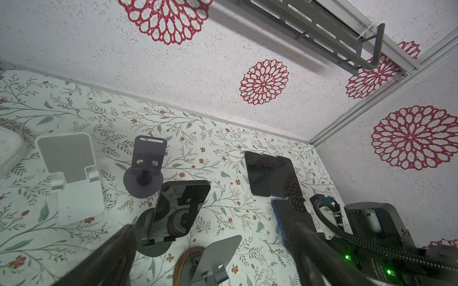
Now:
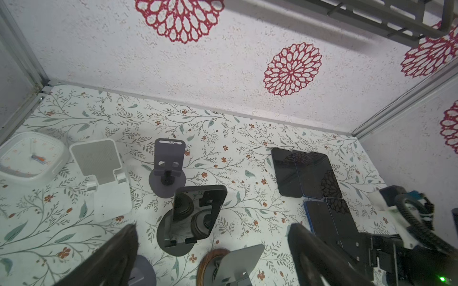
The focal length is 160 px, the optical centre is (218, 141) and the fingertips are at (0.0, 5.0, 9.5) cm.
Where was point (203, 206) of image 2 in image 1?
[181, 205]
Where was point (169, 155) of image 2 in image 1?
[150, 153]
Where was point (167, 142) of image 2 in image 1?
[148, 140]
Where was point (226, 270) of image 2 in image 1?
[205, 264]
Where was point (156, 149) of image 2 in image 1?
[136, 146]
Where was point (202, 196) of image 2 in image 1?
[180, 195]
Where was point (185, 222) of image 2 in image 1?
[161, 223]
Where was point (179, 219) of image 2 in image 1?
[157, 218]
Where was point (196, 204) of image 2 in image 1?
[174, 203]
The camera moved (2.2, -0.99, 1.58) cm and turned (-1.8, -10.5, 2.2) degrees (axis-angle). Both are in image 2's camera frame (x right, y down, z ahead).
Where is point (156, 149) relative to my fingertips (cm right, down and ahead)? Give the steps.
Same point in image 1: (136, 146)
Lens distortion: small
Without the rotation = (136, 146) rotated by (1.8, 10.5, -2.2) degrees = (170, 143)
Parallax in x = 170 - 156 = 14 px
Pixels from centre = 170 - 218 = -48 px
Depth = (focal length × move right - pixels from centre × move ahead) / parallax = (160 × 2.2 - (-48) × 1.58) / 14 = (352 - (-75.84)) / 14 = 427.84 / 14 = 30.6 cm
Right of the camera ≈ -11.7 cm
Down from the camera ≈ 1.3 cm
Offset = (right, down, depth) - fingertips = (-11.7, 1.3, 30.6) - (0.0, 5.0, 9.5) = (-11.7, -3.7, 21.1) cm
Would the fingertips close on that exact spot? no
